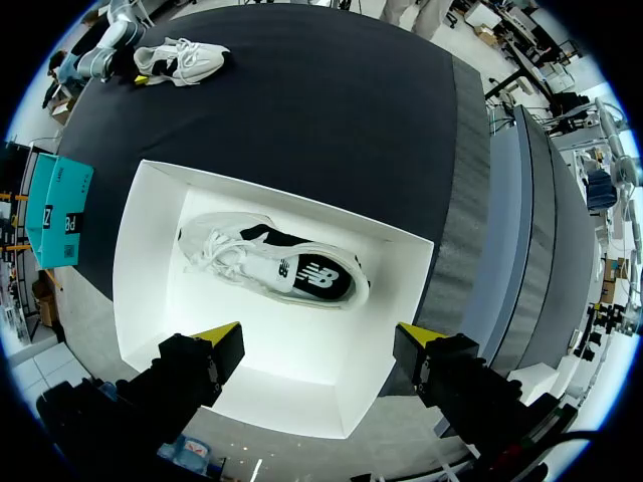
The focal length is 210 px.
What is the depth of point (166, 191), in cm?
26.4
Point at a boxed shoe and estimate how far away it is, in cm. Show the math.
Position in the image: (270, 266)
Opposite edges: (261, 294), (285, 233)
Span in pixels = √((285 - 261)² + (294 - 233)²) = 66 px
Physical span ≈ 8.6 cm
Depth = focal length × physical span / span in pixels = 210 × 8.6 / 66 = 27.4 cm
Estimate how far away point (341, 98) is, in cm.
34.0
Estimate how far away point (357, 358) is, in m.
0.312
